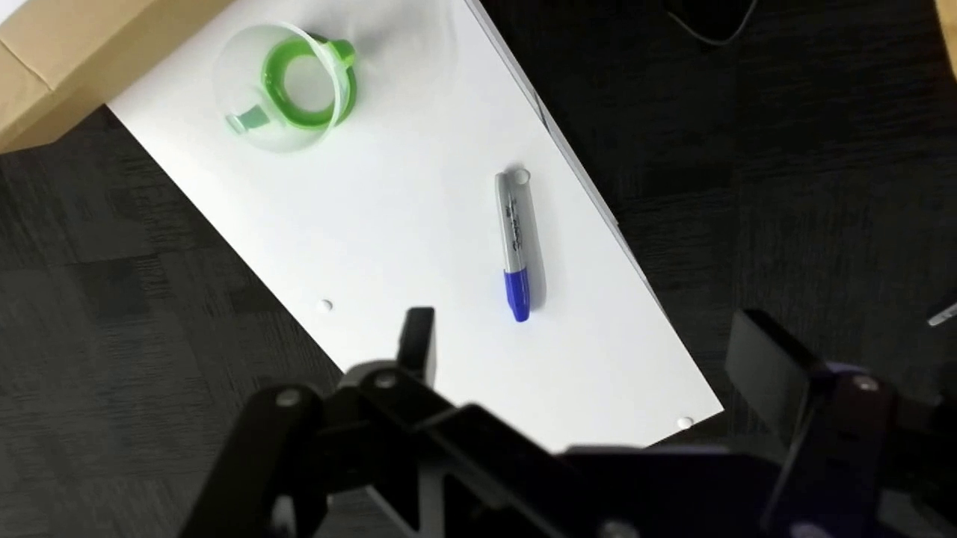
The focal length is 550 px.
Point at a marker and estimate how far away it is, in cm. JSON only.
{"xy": [517, 273], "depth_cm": 47.7}
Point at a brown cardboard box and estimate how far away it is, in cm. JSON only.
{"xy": [81, 45], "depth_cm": 36.5}
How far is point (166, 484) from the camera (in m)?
1.475
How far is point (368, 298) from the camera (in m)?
0.518
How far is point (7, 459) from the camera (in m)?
1.478
